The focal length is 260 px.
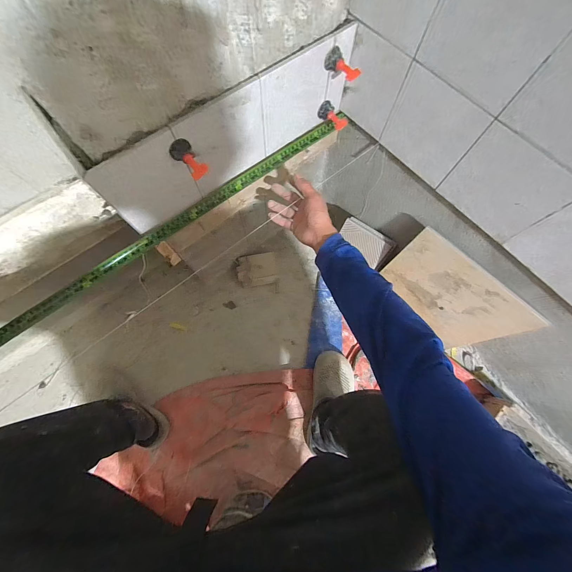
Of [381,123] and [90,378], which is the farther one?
[90,378]

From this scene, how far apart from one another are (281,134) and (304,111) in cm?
6.0

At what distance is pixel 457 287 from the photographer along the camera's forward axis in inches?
23.56

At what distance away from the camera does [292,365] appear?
75.2 cm

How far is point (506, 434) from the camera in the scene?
0.766ft

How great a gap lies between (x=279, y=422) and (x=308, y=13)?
836 millimetres

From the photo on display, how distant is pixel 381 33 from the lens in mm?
399

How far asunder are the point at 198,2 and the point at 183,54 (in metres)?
0.050

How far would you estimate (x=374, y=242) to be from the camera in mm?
736

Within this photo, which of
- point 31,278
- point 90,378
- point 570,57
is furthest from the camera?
point 90,378

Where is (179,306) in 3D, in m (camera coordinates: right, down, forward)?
(-0.335, 0.064, 0.816)

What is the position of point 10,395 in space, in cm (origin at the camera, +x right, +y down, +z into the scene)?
(-79.6, 31.7, 74.8)

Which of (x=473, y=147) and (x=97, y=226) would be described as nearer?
(x=473, y=147)

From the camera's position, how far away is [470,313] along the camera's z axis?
620mm

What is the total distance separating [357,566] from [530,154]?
22.78 inches

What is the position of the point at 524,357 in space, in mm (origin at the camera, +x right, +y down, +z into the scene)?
(568, 169, 616)

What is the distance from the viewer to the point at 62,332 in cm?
79.3

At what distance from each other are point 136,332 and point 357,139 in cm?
80.3

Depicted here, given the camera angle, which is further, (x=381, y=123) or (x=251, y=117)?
(x=381, y=123)

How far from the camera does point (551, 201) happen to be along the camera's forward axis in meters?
0.368

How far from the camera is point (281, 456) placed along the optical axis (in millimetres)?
680

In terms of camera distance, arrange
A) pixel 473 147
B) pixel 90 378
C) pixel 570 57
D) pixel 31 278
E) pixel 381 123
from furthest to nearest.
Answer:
pixel 90 378, pixel 31 278, pixel 381 123, pixel 473 147, pixel 570 57

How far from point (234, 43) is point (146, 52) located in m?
0.117
